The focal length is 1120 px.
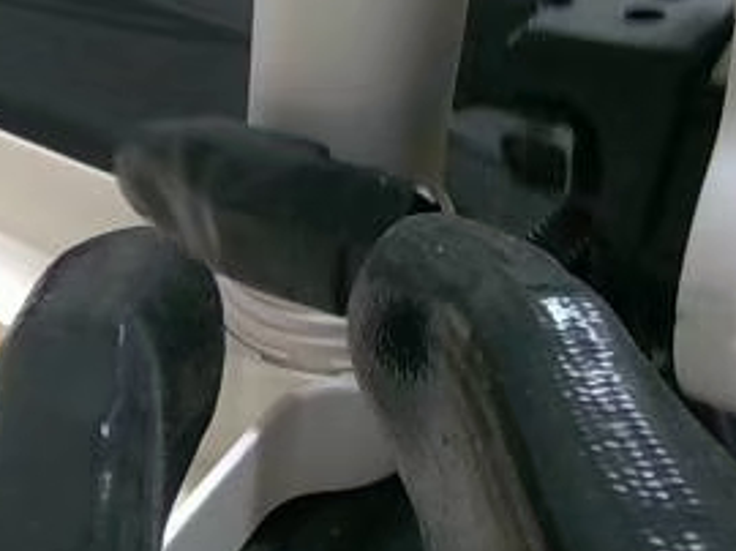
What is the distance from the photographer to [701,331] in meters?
0.153

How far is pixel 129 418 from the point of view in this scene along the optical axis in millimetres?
68

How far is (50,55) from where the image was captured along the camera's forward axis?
36.8 centimetres

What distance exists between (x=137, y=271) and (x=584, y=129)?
0.093 meters

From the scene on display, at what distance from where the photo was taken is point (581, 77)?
16.0 cm

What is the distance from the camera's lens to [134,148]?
186 millimetres

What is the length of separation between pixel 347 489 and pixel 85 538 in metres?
0.175

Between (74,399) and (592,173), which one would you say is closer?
(74,399)

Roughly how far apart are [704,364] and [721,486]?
9.1cm

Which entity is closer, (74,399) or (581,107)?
(74,399)

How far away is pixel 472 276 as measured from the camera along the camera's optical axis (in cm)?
8.0

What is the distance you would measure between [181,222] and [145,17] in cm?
23.9

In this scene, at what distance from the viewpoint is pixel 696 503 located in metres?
0.065

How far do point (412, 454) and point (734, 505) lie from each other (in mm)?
25

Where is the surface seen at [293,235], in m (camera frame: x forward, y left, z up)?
(0.165, 0.011, 0.006)

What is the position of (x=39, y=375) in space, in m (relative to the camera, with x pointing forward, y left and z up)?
(0.069, 0.021, -0.006)

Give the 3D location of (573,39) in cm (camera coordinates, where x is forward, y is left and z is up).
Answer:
(16.0, -2.8, 3.3)

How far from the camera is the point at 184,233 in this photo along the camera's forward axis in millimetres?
179

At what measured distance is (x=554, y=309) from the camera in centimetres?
7.6

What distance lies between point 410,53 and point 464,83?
0.011m
